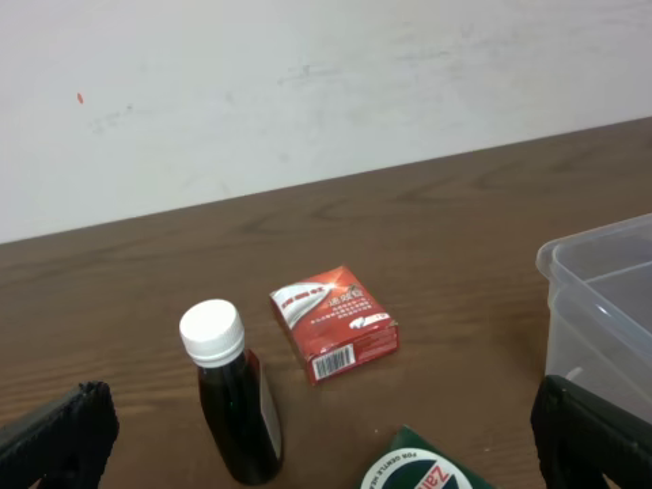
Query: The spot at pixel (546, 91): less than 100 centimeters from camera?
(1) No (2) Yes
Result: 2
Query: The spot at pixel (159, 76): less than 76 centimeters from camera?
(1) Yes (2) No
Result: 1
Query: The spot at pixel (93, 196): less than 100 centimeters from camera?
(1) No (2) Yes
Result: 2
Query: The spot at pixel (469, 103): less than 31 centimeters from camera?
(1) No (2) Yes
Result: 1
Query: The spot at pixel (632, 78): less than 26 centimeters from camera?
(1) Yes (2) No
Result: 2
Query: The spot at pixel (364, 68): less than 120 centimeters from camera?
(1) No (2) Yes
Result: 2
